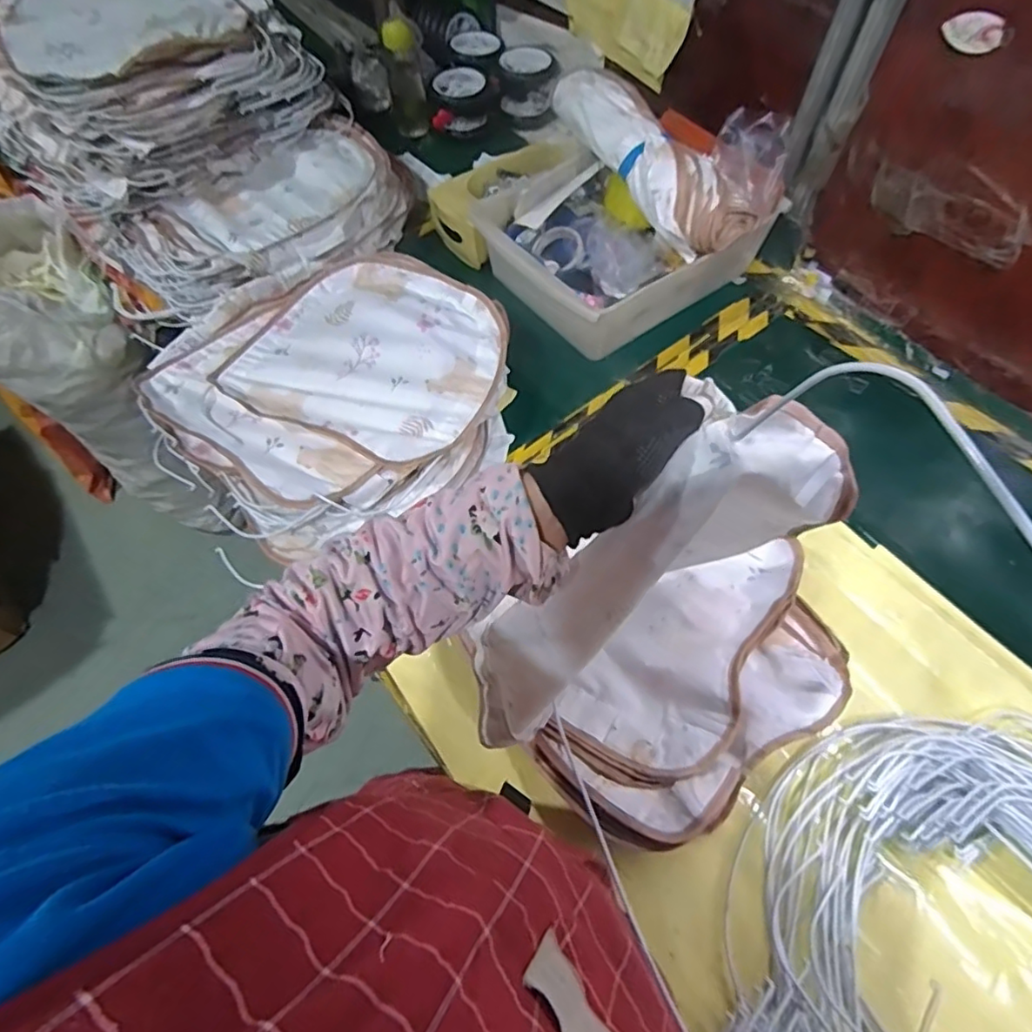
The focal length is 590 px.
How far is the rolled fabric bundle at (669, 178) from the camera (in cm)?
95.0
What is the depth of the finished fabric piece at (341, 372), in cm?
89.0
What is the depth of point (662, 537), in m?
0.44
